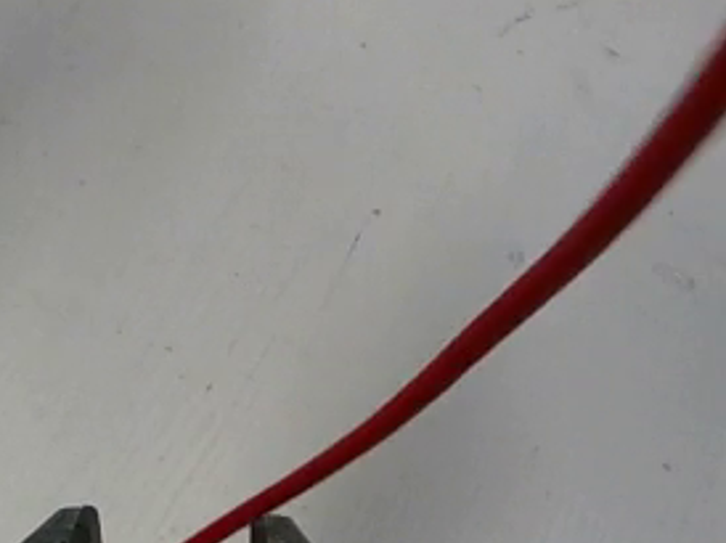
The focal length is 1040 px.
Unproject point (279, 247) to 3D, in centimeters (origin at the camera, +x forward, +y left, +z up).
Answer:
(34.4, 2.8, 0.7)

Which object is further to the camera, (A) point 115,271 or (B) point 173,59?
(B) point 173,59

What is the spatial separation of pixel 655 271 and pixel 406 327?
3.41 inches

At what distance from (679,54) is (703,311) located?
0.109m

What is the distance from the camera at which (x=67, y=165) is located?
350 millimetres

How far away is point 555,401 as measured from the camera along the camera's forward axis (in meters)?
0.329

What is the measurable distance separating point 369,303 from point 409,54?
107mm

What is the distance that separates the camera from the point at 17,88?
36.4 cm

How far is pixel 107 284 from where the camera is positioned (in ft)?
1.073

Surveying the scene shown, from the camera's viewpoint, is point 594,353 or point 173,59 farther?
point 173,59

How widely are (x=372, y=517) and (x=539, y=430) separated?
0.060 metres

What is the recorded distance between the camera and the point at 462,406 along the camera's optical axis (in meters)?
0.323

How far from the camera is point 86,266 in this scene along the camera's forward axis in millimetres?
330

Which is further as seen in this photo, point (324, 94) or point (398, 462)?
point (324, 94)

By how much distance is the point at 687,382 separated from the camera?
33.9 cm

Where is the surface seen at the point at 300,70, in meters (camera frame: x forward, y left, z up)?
(0.386, 0.023, 0.071)

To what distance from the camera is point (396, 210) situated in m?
0.359

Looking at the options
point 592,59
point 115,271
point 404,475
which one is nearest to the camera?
point 404,475

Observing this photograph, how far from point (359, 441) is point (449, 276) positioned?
0.067 m

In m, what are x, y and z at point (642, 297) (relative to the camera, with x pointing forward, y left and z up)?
(0.354, -0.089, -0.010)

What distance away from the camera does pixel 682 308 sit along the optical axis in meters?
0.354

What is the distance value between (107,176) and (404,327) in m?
0.112

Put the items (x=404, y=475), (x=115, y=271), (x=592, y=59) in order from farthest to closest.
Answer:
(x=592, y=59)
(x=115, y=271)
(x=404, y=475)
